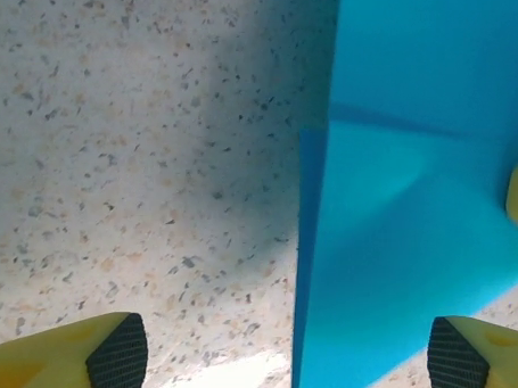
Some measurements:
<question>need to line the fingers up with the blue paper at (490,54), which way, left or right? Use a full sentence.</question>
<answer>To line up with the blue paper at (490,54), the gripper must shift right.</answer>
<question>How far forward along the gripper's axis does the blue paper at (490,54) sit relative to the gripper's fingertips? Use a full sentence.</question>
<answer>In the pointing direction, the distance still to close between the jaws and the blue paper at (490,54) is 63 millimeters.</answer>
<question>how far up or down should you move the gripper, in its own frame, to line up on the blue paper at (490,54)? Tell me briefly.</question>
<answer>Shift 46 millimeters up.</answer>
